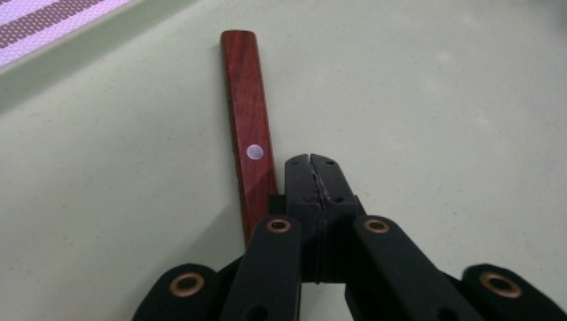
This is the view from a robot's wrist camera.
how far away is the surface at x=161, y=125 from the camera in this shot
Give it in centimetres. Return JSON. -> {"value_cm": 11.6}
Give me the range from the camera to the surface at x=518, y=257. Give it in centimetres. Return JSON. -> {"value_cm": 12.2}
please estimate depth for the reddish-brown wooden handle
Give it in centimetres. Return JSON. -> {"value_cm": 11.5}
